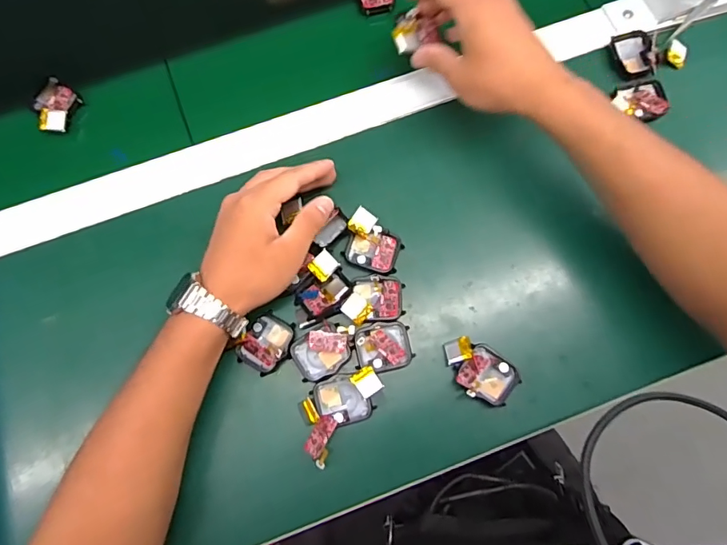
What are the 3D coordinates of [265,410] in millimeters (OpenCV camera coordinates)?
(-80, 112, 382)

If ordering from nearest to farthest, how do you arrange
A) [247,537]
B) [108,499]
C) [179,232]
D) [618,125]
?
[108,499] → [618,125] → [247,537] → [179,232]

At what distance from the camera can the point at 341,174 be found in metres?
0.418

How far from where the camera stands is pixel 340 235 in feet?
1.326

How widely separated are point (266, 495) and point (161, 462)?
0.296 ft

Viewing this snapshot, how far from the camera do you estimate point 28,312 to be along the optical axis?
1.287 feet

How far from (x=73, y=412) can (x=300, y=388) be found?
0.609 feet

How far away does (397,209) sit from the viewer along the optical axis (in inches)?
16.48

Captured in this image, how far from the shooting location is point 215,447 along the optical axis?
37.2 cm

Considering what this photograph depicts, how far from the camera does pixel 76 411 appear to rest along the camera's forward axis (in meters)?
0.385

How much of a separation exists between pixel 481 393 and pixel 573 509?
0.657 ft

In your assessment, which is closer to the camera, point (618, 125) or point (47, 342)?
point (618, 125)

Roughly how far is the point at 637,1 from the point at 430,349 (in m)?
0.394

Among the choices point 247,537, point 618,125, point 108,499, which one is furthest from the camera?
point 247,537

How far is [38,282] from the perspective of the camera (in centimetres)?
39.6

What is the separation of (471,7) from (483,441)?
0.333 m

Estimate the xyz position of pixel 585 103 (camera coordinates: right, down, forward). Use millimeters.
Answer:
(156, -119, 333)

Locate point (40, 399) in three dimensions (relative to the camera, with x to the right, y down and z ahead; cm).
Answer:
(-26.2, 10.4, 38.4)

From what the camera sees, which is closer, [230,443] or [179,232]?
[230,443]

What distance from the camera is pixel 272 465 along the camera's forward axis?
1.240 feet

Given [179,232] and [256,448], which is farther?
[179,232]

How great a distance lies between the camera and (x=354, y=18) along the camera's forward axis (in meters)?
0.464

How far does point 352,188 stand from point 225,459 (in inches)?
9.71
